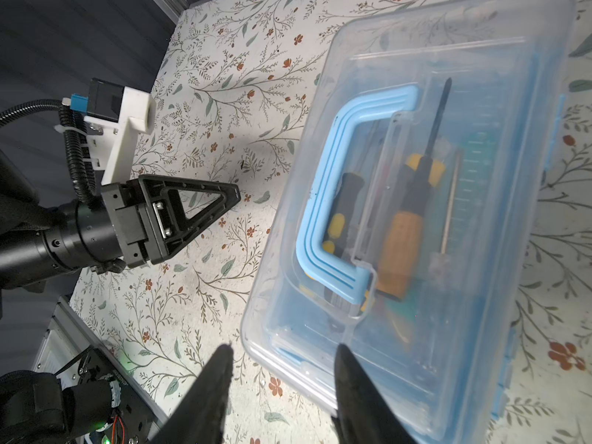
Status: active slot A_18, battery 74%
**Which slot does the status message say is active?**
The active slot is A_18.

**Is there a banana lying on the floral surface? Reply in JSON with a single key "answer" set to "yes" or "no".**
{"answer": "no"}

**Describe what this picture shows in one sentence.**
A clear plastic case with a blue handle and tools inside lies on a floral-patterned surface, with a black robot gripper to its left.

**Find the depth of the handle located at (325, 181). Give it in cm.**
About 17.3 cm

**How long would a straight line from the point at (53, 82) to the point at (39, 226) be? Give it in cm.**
About 47.7 cm

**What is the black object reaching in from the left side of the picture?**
A robot arm with a gripper

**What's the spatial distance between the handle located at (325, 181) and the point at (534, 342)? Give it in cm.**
About 20.0 cm

